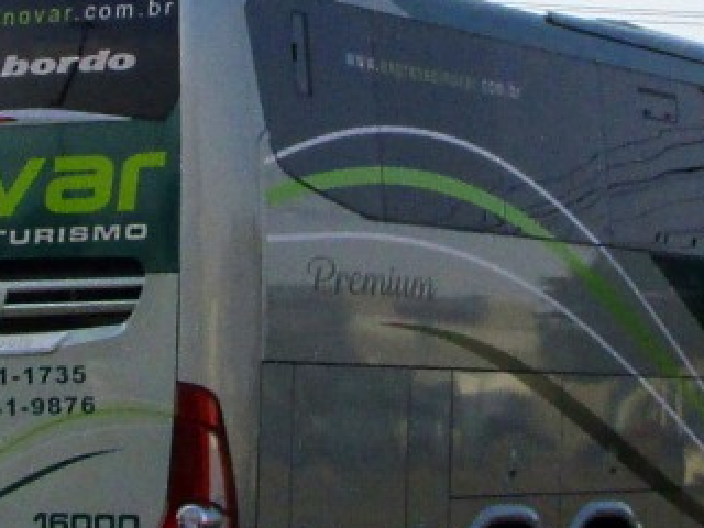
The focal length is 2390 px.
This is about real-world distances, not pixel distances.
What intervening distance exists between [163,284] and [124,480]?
3.17 ft

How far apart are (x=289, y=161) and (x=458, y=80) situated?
187cm

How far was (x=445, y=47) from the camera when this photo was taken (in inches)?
528

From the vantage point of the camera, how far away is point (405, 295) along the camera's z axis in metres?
12.7

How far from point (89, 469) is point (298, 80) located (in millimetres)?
2217

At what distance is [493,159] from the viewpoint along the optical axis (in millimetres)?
13595

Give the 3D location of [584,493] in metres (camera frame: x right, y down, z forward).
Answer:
(1.40, 1.38, 14.31)

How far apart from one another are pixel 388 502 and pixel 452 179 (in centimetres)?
189

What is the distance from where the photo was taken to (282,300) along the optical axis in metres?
11.8

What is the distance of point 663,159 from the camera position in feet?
50.7

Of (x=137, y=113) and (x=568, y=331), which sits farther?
(x=568, y=331)

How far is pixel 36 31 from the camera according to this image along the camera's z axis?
39.1 ft

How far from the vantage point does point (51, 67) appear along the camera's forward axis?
38.9ft

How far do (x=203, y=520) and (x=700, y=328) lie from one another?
5.35 m

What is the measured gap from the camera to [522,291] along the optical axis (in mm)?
13719

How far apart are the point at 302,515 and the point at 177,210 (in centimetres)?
168

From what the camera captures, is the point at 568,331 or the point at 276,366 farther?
the point at 568,331

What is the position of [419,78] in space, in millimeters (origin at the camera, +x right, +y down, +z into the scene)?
(367, -1014, 13093)

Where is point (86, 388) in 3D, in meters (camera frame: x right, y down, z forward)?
(-1.28, 0.60, 11.63)

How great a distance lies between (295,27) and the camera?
1213cm
